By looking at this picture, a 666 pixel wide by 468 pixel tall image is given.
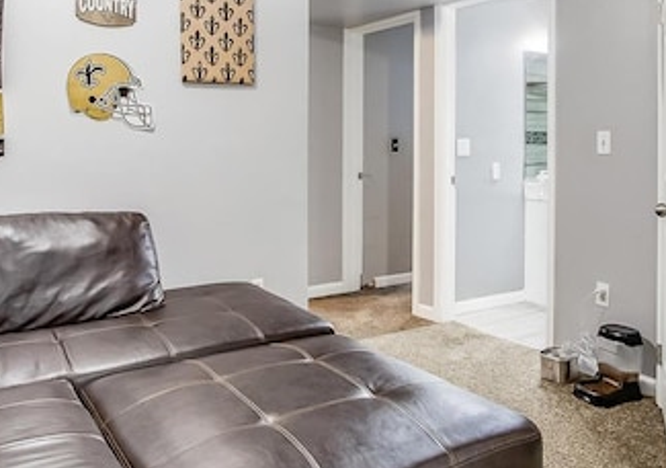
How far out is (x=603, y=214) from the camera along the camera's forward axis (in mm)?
3003

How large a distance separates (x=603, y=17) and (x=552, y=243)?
1231mm

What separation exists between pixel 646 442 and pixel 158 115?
2.62 metres

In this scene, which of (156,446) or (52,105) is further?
(52,105)

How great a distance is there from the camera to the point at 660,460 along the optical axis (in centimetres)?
229

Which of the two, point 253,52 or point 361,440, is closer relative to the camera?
point 361,440

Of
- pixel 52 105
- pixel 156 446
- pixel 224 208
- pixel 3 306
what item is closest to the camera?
pixel 156 446

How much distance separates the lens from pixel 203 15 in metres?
2.98

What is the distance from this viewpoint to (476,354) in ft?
11.4

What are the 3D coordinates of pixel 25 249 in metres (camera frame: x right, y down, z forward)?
(-1.18, 0.05, 2.32)

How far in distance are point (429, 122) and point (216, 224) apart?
1690 millimetres

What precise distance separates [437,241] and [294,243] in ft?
3.63

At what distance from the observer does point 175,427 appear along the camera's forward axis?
4.83 ft

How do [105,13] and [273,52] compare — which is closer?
[105,13]

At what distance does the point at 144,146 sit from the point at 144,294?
0.84 m

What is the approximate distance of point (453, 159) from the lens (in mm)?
3978

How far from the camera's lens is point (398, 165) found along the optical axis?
16.6ft

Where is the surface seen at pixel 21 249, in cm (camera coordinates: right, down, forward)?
(-120, 5, 232)

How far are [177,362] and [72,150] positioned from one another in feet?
4.43

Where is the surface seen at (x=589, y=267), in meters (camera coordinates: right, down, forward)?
(1.35, 0.16, 3.10)

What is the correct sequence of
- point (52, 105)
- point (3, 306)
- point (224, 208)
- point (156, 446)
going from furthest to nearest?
1. point (224, 208)
2. point (52, 105)
3. point (3, 306)
4. point (156, 446)

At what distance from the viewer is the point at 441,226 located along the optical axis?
4.01 m

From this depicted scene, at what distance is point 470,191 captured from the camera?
4145 millimetres
